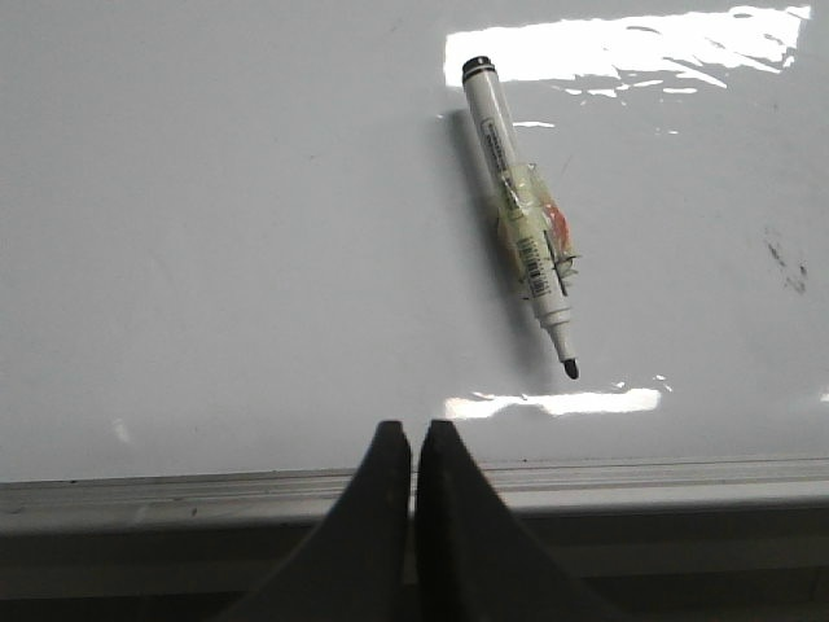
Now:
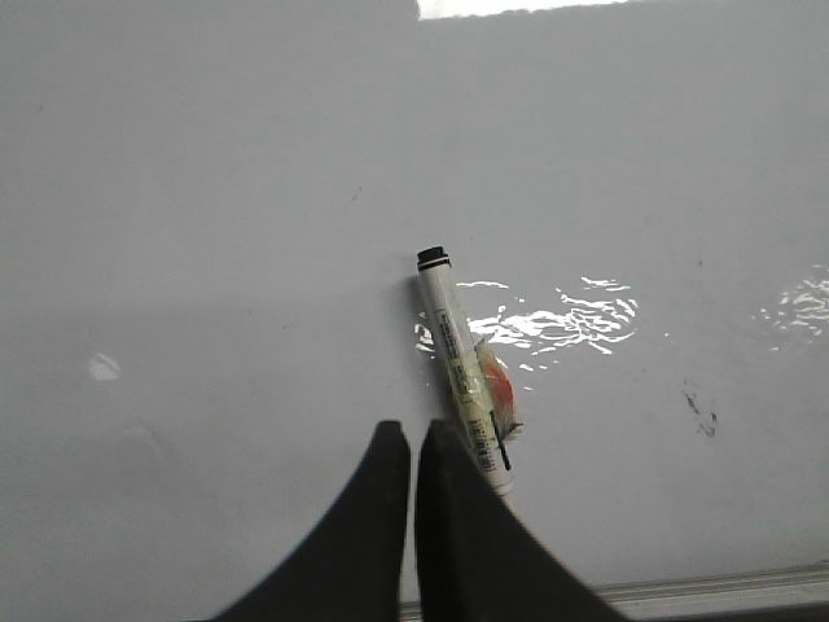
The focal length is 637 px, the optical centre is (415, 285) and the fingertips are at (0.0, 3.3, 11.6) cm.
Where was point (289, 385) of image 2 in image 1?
[314, 218]
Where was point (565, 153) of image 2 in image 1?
out of view
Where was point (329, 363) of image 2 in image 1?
[360, 196]
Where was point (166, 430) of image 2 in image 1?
[174, 260]
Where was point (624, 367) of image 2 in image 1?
[696, 211]
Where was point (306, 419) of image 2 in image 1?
[331, 254]
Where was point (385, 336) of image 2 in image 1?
[424, 170]
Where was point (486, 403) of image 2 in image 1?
[539, 220]
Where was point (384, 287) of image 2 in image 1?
[424, 119]
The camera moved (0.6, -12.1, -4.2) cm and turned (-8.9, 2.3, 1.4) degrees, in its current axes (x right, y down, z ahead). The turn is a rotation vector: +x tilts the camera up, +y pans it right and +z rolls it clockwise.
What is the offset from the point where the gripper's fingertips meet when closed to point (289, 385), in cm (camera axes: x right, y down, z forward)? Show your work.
Same point in image 1: (314, 218)
Lens distortion: small
Without the rotation = (314, 218) rotated by (8.9, -2.3, -1.4) degrees = (281, 117)
Parallax in y = 117 − 385 = -268 px
Pixels from centre = 117 − 285 = -168 px
Depth = (focal length × move down − pixels from centre × move ahead) ÷ parallax = (637 × (-12.1) − (-168) × (-4.2)) ÷ (-268) = (-7707.7 − 705.6) ÷ (-268) = -8413.3 ÷ (-268) = 31.4 cm
Right of the camera = (x − centre x) × depth ÷ focal length = (289 − 415) × 31.4 ÷ 637 = -6.2 cm
Down from the camera = (y − centre y) × depth ÷ focal length = (385 − 285) × 31.4 ÷ 637 = 4.9 cm
Offset = (right, down, depth) − fingertips = (-6.2, 4.9, 31.4) − (0.0, 3.3, 11.6) = (-6.2, 1.6, 19.8) cm
If I closed now, would that point be between the fingertips? no
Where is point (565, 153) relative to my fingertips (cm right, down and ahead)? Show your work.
Same point in image 1: out of view, so can't triangulate
Estimated depth ≈ 33.2 cm
Right of the camera = (x − centre x) × depth ÷ focal length = (565 − 415) × 33.2 ÷ 637 = 7.8 cm
Down from the camera = (y − centre y) × depth ÷ focal length = (153 − 285) × 33.2 ÷ 637 = -6.9 cm
Offset = (right, down, depth) − fingertips = (7.8, -6.9, 33.2) − (0.0, 3.3, 11.6) = (7.8, -10.2, 21.6) cm
If I closed now, would that point be between the fingertips? no
